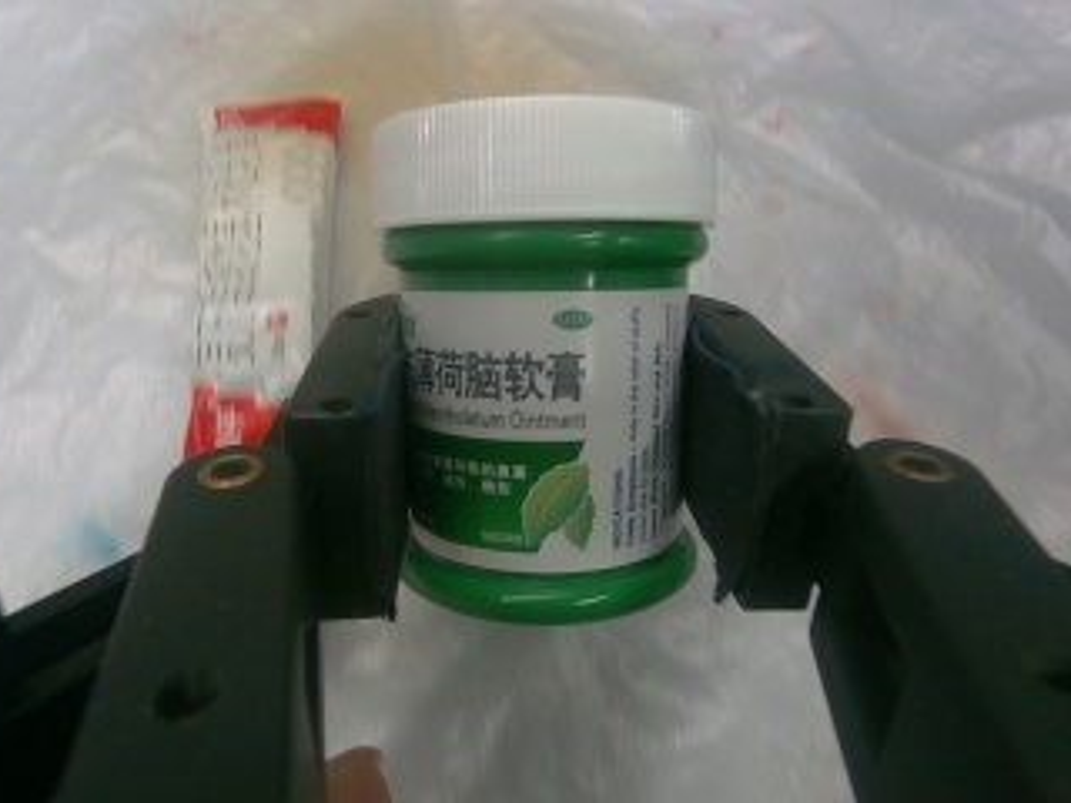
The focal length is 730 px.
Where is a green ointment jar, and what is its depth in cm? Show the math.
Location: (543, 192)
Edge pixels: (542, 98), (542, 620)
Apparent size = 620 − 98 = 522 px
True size ≈ 6.0 cm
Depth = focal length × true size / apparent size = 730 × 6.0 / 522 = 8.4 cm
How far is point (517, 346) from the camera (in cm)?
8.5
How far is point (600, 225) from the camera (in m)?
0.08
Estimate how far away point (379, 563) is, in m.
0.08
